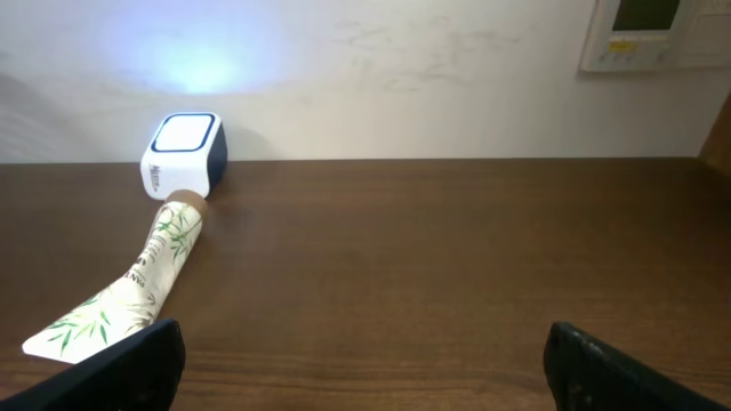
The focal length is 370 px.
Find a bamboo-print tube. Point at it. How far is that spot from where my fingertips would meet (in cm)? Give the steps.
Where the fingertips would meet: at (361, 340), depth ≈ 9.5 cm
Bamboo-print tube: at (120, 309), depth ≈ 28.5 cm
Forward = object depth - fingertip depth = 28.5 - 9.5 = 19.0 cm
Right of the fingertips ≈ -18.7 cm
Down from the fingertips ≈ 4.7 cm
Straight-line distance = √(forward² + right² + down²) = √(19.0² + (-18.7)² + 4.7²) = 27.1 cm
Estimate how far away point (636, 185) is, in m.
0.54
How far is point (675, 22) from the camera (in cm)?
52.6
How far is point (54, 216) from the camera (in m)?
0.48
